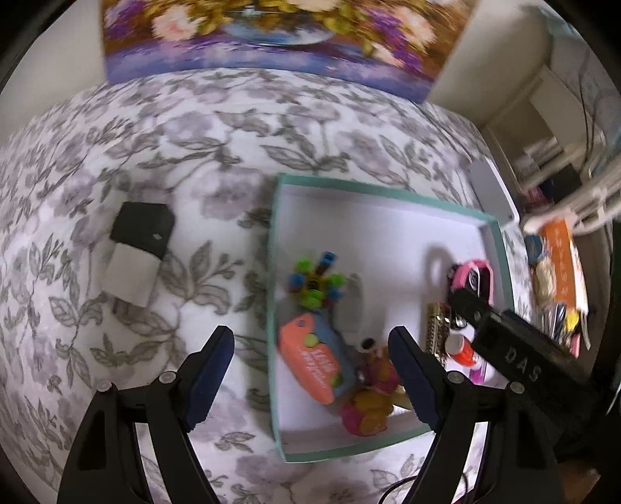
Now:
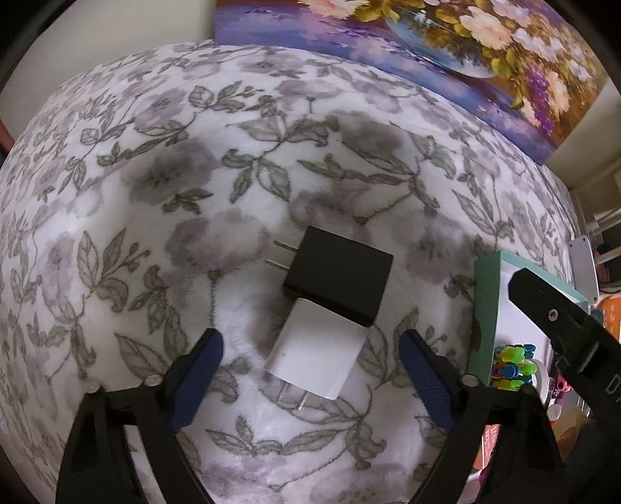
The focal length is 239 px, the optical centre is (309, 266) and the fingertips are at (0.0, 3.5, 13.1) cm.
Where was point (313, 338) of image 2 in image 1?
[122, 265]
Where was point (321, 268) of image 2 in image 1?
[126, 222]
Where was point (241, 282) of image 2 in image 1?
[103, 247]
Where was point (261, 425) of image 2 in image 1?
[116, 339]
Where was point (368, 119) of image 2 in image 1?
[194, 115]
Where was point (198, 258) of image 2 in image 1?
[84, 239]
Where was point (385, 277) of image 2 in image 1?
[171, 221]
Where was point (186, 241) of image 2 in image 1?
[79, 231]
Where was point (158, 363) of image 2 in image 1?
[67, 307]
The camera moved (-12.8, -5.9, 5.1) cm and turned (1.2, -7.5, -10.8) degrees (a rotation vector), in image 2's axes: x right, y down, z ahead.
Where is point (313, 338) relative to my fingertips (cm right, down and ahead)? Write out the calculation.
Match in image 1: (122, 265)
Lens distortion: too large to triangulate
Estimated depth ≈ 11.2 cm
Right of the camera = (x - centre x) × depth / focal length = (313 - 309) × 11.2 / 239 = 0.2 cm
Down from the camera = (y - centre y) × depth / focal length = (338 - 266) × 11.2 / 239 = 3.4 cm
Offset = (right, down, depth) - fingertips = (0.2, 3.4, 11.2) - (0.0, 3.5, 13.1) = (0.2, -0.1, -1.9) cm
Between the fingers? yes
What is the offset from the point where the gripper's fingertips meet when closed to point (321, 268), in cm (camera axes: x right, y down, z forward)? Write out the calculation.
Match in image 1: (126, 222)
Lens distortion: too large to triangulate
Estimated depth ≈ 12.1 cm
Right of the camera = (x - centre x) × depth / focal length = (321 - 309) × 12.1 / 239 = 0.6 cm
Down from the camera = (y - centre y) × depth / focal length = (268 - 266) × 12.1 / 239 = 0.1 cm
Offset = (right, down, depth) - fingertips = (0.6, 0.1, 12.1) - (0.0, 3.5, 13.1) = (0.6, -3.4, -1.0) cm
Between the fingers? no
